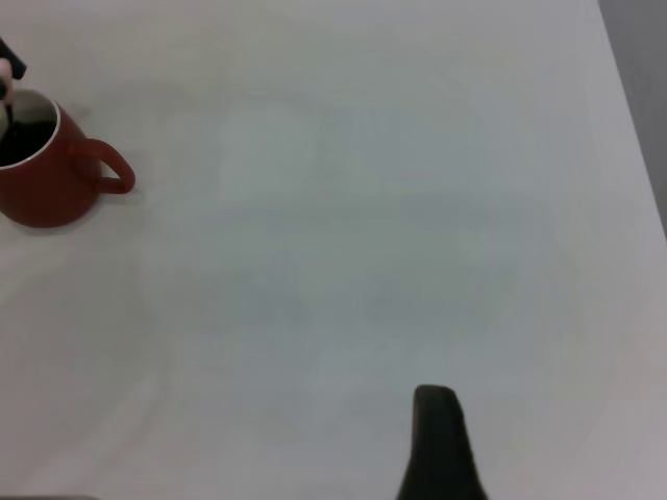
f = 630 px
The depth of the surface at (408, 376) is 497 millimetres.
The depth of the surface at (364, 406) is 485 millimetres.
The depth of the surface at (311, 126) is 617 millimetres.
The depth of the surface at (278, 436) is 475 millimetres.
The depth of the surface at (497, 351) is 506 millimetres.
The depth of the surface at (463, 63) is 656 millimetres.
